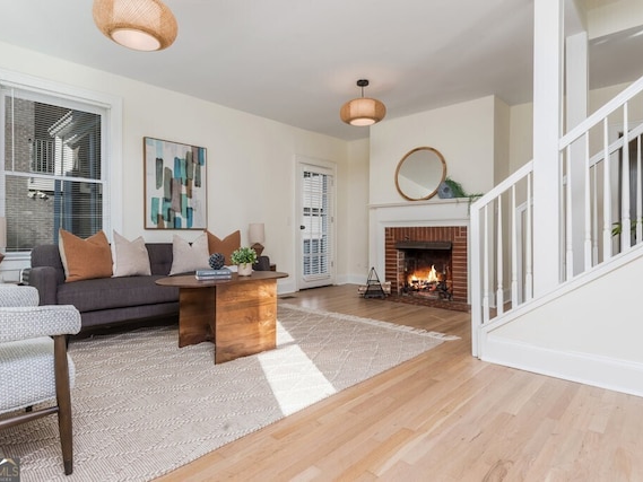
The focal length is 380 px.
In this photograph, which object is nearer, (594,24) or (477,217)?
(477,217)

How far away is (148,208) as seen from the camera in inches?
168

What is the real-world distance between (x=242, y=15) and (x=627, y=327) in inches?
131

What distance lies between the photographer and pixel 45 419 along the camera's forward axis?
1751 mm

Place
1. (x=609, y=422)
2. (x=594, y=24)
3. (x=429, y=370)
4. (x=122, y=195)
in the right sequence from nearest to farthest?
1. (x=609, y=422)
2. (x=429, y=370)
3. (x=594, y=24)
4. (x=122, y=195)

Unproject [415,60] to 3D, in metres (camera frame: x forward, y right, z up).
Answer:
(3.78, 0.92, 1.79)

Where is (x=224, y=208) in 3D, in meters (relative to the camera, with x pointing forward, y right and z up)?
(5.01, -1.30, 0.44)

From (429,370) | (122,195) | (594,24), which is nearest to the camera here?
(429,370)

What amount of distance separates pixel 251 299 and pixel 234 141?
10.0 feet

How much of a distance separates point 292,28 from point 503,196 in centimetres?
349

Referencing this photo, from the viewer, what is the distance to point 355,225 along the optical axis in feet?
22.5

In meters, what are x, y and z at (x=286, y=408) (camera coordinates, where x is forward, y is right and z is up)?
(1.93, -0.18, -0.85)

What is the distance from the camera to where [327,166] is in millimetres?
6510

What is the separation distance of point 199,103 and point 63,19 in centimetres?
186

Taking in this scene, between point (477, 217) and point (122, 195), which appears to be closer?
point (477, 217)

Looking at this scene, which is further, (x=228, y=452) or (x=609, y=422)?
(x=609, y=422)

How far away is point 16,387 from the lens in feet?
4.02

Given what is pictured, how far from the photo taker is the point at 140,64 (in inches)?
148

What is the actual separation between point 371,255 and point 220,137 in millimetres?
2771

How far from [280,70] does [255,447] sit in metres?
3.56

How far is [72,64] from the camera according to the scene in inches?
147

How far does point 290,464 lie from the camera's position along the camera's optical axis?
1.46 metres

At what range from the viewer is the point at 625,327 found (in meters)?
2.19
